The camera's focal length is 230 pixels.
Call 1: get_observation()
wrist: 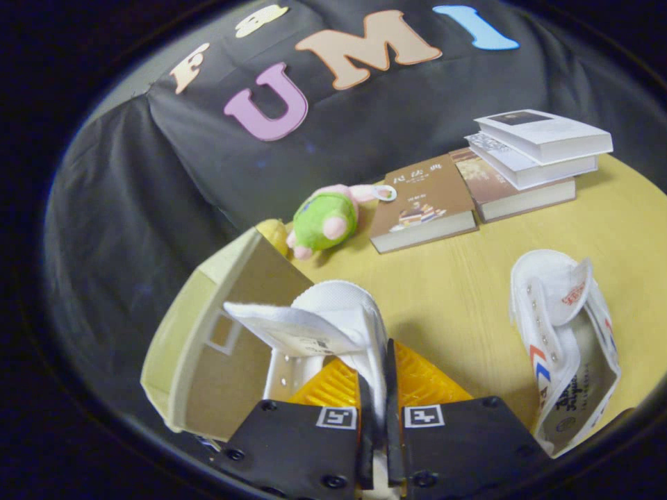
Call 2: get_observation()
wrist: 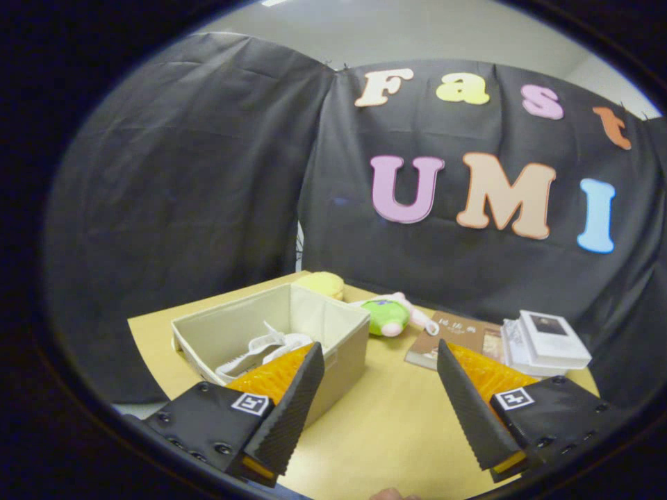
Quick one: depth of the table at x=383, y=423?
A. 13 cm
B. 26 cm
B
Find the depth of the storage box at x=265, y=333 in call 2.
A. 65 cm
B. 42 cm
B
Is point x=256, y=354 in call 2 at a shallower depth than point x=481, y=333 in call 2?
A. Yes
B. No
A
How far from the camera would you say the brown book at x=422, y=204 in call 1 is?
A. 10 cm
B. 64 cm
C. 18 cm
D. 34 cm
D
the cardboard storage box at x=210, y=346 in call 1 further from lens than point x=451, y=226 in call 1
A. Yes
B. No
B
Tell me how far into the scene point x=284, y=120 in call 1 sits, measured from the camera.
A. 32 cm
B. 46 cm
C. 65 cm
C
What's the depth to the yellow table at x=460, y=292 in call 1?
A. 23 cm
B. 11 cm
A
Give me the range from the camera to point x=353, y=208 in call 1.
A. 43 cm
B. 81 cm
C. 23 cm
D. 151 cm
A
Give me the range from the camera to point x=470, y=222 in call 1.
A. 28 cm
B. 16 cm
A
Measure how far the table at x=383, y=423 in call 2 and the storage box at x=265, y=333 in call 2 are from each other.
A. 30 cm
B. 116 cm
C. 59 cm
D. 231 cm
A
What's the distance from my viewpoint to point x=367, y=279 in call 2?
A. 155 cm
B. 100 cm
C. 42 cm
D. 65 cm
B
